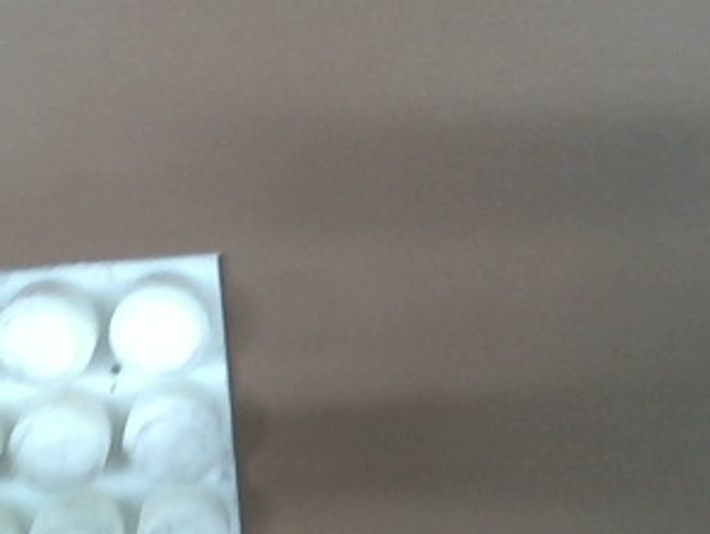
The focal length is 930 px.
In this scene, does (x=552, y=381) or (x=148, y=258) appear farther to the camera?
(x=552, y=381)

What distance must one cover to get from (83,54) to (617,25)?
14.3 centimetres

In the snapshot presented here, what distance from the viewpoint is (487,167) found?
26.6 cm

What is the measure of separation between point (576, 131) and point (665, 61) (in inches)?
1.15

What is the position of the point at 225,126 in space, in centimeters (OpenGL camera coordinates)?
(-3.6, 3.8, -25.3)

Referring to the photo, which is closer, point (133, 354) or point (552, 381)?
point (133, 354)

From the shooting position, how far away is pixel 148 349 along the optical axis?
0.243 meters

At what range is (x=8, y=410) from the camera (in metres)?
0.257

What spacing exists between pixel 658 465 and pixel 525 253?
80mm

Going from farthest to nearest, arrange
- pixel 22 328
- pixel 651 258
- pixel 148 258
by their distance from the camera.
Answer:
pixel 651 258 → pixel 148 258 → pixel 22 328

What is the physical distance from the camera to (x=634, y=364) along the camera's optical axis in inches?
11.27

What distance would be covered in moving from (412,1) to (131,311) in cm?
11.1

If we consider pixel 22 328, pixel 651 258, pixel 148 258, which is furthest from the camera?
pixel 651 258

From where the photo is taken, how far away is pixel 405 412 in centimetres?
28.0

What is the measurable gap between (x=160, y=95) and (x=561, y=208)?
116mm

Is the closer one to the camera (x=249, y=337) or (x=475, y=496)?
(x=249, y=337)

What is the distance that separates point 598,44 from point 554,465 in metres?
0.123

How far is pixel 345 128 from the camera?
258 mm

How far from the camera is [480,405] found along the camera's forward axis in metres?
0.283

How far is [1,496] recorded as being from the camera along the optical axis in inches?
10.38

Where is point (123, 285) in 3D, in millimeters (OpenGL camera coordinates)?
(-65, -5, -256)

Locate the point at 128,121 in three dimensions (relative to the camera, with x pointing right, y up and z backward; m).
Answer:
(-0.062, 0.040, -0.249)

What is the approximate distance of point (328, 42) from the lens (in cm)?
25.2
